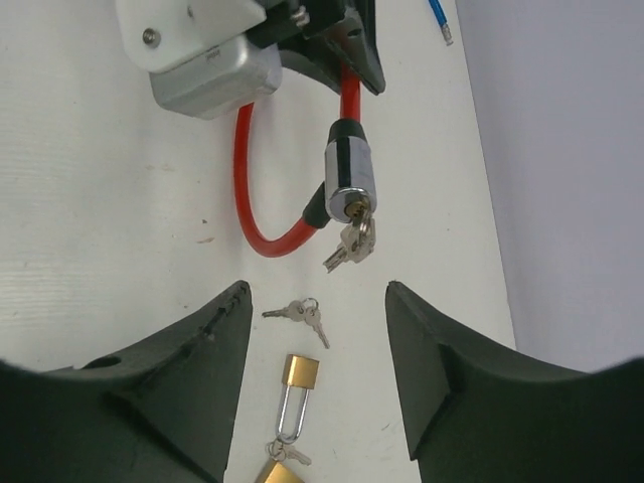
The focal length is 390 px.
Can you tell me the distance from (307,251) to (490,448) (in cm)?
33.1

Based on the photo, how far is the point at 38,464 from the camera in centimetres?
4.3

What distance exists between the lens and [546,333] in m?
0.583

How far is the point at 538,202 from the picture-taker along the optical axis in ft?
1.961

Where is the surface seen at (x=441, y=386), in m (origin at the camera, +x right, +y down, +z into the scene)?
(0.025, 0.031, 0.083)

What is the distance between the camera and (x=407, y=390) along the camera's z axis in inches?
4.60

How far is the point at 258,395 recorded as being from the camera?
1.085ft

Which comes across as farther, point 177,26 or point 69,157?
point 69,157

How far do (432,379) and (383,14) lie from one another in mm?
582

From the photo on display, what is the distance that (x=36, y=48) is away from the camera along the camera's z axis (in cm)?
28.2

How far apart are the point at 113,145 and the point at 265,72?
224 mm

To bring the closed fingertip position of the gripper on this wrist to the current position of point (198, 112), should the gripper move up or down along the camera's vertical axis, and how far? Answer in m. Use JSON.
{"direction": "up", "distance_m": 0.067}

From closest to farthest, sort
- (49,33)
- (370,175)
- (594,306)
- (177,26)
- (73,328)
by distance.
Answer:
(177,26) → (370,175) → (73,328) → (49,33) → (594,306)

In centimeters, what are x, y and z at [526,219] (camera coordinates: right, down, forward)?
(31.9, -3.8, 61.1)

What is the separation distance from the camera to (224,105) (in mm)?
144

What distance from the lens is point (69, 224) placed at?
0.273 m

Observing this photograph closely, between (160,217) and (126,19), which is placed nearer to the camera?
(126,19)

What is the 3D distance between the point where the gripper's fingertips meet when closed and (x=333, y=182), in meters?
0.063

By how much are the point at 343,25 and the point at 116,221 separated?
0.705ft

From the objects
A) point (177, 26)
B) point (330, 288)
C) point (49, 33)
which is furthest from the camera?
point (330, 288)

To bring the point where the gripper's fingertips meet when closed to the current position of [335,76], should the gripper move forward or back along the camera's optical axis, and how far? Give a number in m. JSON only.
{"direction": "forward", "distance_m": 0.093}

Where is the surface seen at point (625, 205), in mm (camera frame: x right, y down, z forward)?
(399, -51, 511)

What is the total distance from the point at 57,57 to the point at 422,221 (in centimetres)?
40.7

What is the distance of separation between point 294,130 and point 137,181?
0.559 feet

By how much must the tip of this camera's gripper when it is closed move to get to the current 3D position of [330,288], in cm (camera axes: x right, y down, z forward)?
(0.9, 2.7, 25.0)

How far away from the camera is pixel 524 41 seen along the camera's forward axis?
2.036 feet
